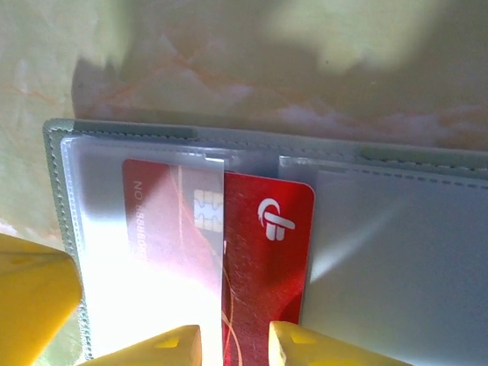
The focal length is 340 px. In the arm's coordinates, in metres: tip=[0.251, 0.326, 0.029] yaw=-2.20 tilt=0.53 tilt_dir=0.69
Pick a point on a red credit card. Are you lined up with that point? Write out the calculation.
Red credit card: at (270, 249)
Where the gripper would land: (246, 325)
Offset right in the image ≈ 0.008 m
Offset up in the image ≈ 0.025 m
Image right, in the arm's axes = (cos(yaw), sin(yaw)) = (cos(-2.20), sin(-2.20)) = (-0.589, -0.808)
Image up, in the arm's axes = (-sin(yaw), cos(yaw)) = (0.808, -0.589)
Move = offset right * image right + offset up * image up = 0.008 * (-0.589, -0.808) + 0.025 * (0.808, -0.589) = (0.015, -0.021) m
New position = tip + move = (0.251, 0.326) + (0.015, -0.021) = (0.266, 0.305) m
Length of the move = sqrt(0.015^2 + (-0.021)^2) = 0.026 m
Lined up (within 0.02 m)? 0.026 >= 0.02, so no
